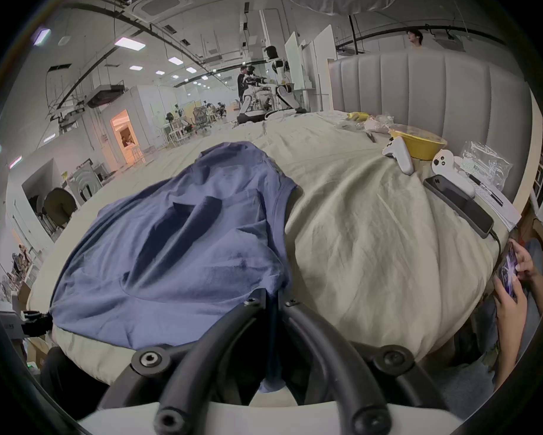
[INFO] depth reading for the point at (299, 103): 98in.
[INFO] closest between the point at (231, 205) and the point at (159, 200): The point at (231, 205).
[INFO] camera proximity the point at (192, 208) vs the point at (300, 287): The point at (300, 287).
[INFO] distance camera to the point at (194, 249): 8in.
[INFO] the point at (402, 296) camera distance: 4in.
